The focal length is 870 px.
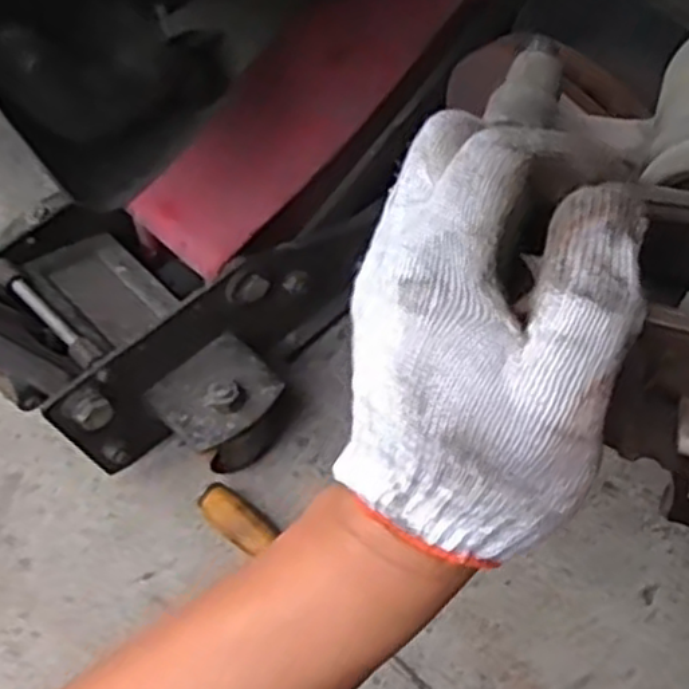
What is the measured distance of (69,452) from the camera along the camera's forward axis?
879 millimetres

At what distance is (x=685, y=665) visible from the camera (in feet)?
2.137

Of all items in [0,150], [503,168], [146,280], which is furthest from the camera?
[0,150]

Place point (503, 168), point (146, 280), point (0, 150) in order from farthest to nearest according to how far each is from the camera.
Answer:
point (0, 150), point (146, 280), point (503, 168)

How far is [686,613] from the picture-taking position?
2.204 feet

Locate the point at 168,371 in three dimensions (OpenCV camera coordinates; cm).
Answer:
(-13.9, 2.4, 78.8)

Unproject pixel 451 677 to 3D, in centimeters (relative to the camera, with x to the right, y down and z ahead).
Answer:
(8.8, 26.3, 68.2)

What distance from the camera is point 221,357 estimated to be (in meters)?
0.793

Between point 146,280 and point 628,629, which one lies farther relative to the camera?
point 146,280

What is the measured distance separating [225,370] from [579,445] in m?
0.578

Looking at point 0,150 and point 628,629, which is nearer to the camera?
point 628,629

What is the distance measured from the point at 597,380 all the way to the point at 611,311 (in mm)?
19

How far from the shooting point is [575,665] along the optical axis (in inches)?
26.28

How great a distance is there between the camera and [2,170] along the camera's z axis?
42.94 inches

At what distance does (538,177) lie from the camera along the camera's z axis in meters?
0.249

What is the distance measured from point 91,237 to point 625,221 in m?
0.699

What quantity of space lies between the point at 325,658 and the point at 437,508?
6.0 centimetres

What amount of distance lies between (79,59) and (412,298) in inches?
15.99

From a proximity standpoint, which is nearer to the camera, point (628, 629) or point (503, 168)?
point (503, 168)

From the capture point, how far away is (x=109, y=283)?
32.60 inches

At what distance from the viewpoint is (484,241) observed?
0.244 metres

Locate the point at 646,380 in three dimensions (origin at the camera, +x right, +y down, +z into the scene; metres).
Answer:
(0.088, 0.010, 0.239)

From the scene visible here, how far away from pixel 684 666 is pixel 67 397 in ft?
1.709
